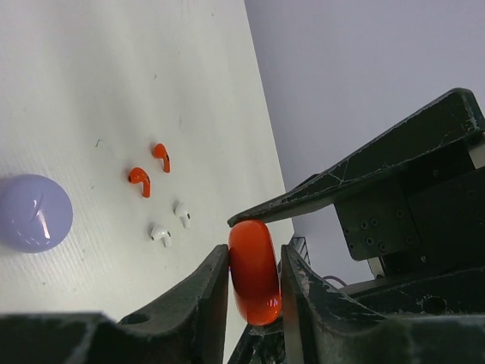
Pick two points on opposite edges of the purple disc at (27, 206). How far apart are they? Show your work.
Real size ≈ 4.8 cm
Edges: (27, 174), (27, 252)
Apparent size = 252 - 174 = 78 px
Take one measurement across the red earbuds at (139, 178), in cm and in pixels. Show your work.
Real size ≈ 2.8 cm
Edges: (131, 170), (151, 191)
Apparent size = √((151 - 131)² + (191 - 170)²) = 29 px
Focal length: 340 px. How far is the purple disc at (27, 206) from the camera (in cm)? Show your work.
Depth = focal length × real size / apparent size = 340 × 4.8 / 78 = 20.9 cm
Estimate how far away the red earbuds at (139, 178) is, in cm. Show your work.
Depth = focal length × real size / apparent size = 340 × 2.8 / 29 = 32.8 cm
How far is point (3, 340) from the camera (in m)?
0.033
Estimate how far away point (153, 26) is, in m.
0.369
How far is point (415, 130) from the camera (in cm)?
14.8
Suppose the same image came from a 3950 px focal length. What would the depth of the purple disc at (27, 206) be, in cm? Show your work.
Depth = focal length × real size / apparent size = 3950 × 4.8 / 78 = 243.1 cm
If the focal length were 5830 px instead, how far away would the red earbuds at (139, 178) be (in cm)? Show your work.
Depth = focal length × real size / apparent size = 5830 × 2.8 / 29 = 562.9 cm
